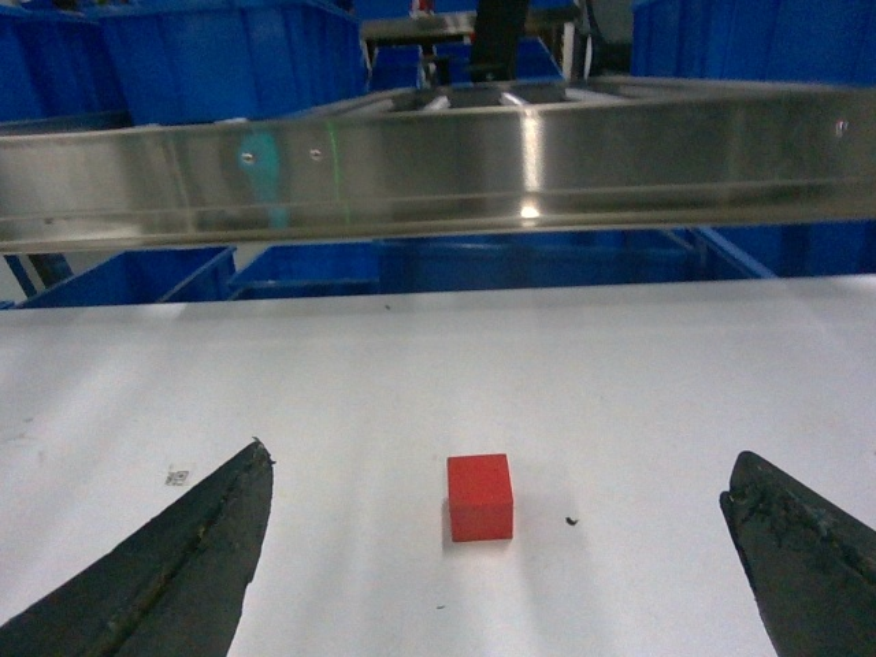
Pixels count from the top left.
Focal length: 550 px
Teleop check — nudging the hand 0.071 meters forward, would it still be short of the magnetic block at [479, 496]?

yes

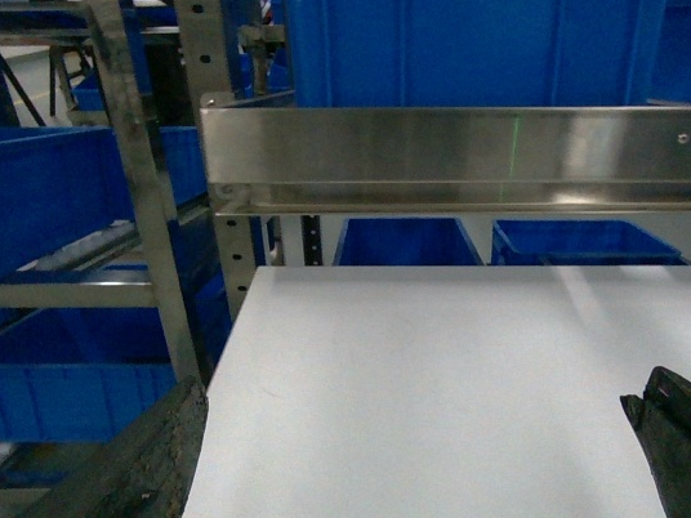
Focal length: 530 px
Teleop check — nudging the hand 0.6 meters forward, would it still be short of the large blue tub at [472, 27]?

no

